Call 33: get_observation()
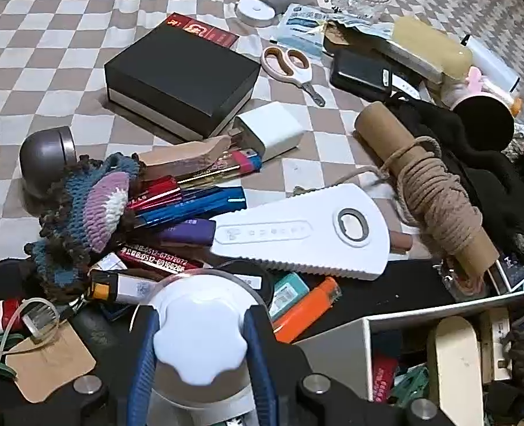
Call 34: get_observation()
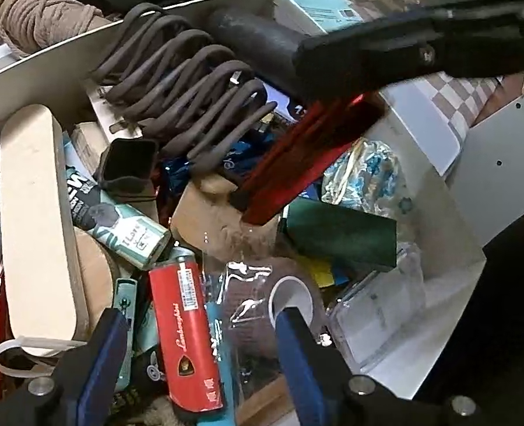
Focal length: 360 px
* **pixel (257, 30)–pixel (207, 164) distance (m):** 0.10
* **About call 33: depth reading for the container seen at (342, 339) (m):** 0.15
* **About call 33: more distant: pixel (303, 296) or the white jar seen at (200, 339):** pixel (303, 296)
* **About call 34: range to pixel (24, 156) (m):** 0.14
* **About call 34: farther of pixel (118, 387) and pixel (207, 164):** pixel (207, 164)
